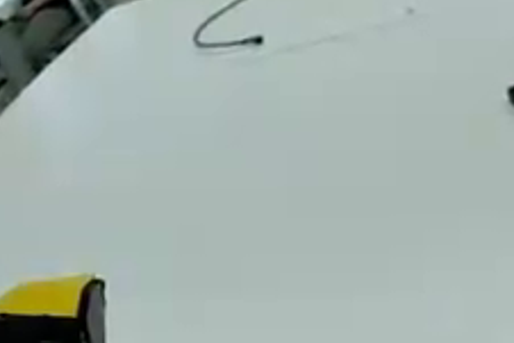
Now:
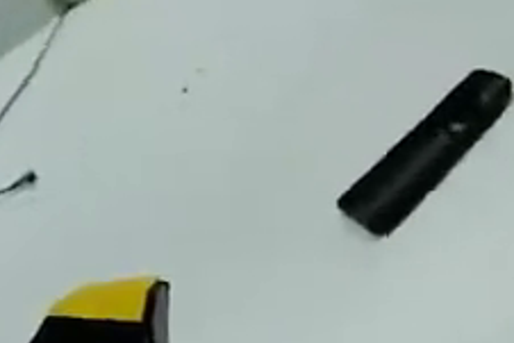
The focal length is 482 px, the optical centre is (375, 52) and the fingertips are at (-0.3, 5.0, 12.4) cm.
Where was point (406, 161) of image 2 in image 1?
out of view
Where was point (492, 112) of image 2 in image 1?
out of view
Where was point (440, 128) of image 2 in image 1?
out of view
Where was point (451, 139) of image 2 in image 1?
out of view
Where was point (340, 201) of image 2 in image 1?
[510, 89]
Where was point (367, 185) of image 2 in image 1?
out of view
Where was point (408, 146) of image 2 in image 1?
out of view
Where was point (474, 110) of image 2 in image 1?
out of view
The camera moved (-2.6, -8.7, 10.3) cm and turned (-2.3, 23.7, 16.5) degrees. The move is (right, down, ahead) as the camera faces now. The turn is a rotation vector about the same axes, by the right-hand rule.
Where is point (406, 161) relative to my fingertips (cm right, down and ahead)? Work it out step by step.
In image 1: out of view, so can't triangulate
Estimated depth ≈ 30.7 cm
Right of the camera ≈ 2.0 cm
Down from the camera ≈ 7.1 cm
Offset = (right, down, depth) - fingertips = (2.0, 7.1, 30.7) - (-0.3, 5.0, 12.4) = (2.3, 2.1, 18.3) cm
If I closed now, would that point be between the fingertips? no
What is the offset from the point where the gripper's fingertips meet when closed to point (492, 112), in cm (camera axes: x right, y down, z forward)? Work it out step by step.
In image 1: out of view, so can't triangulate
Estimated depth ≈ 33.3 cm
Right of the camera = (x - centre x) × depth / focal length = (492 - 375) × 33.3 / 482 = 8.1 cm
Down from the camera = (y - centre y) × depth / focal length = (112 - 52) × 33.3 / 482 = 4.1 cm
Offset = (right, down, depth) - fingertips = (8.1, 4.1, 33.3) - (-0.3, 5.0, 12.4) = (8.4, -0.9, 20.9) cm
If I closed now, would that point be between the fingertips? no
